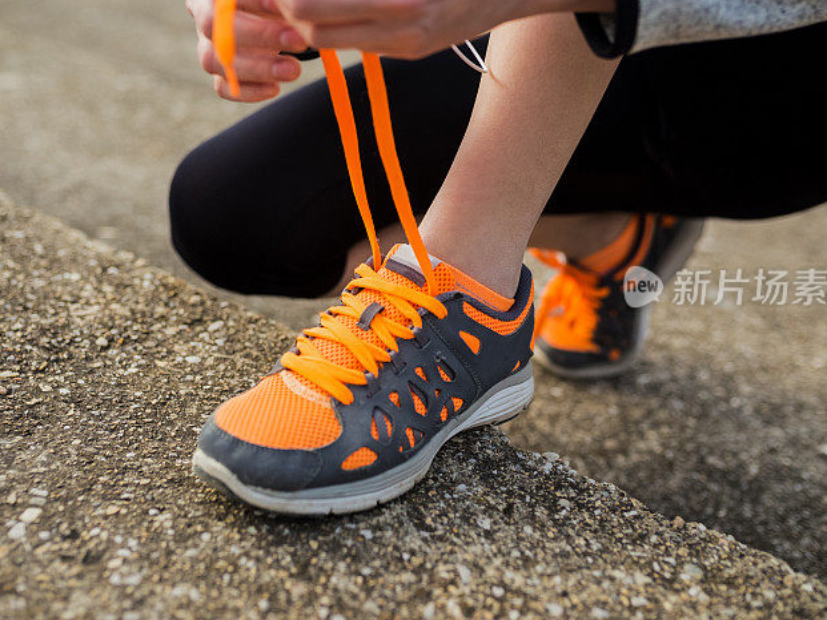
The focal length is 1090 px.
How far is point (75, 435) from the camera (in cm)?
79.8
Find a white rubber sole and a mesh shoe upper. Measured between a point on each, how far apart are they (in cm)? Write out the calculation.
White rubber sole: pixel (385, 480), depth ≈ 74.2 cm
Mesh shoe upper: pixel (384, 393), depth ≈ 74.7 cm
Difference in the image plane ≈ 5.9 cm
Depth difference = 74.7 - 74.2 = 0.5 cm
Straight-line distance = √(difference in the image plane² + depth difference²) = √(5.9² + 0.5²) = 5.9 cm
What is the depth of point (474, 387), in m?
0.80
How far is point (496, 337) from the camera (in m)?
0.80
